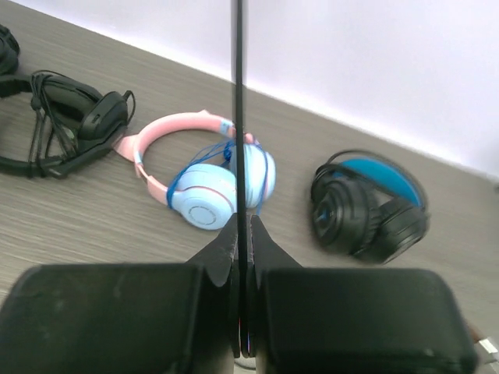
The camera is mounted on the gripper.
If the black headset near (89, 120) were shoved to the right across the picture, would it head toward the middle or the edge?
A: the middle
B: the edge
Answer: A
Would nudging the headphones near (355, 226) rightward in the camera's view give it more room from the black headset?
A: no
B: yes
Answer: B
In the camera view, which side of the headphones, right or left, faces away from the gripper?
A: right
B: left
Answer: A
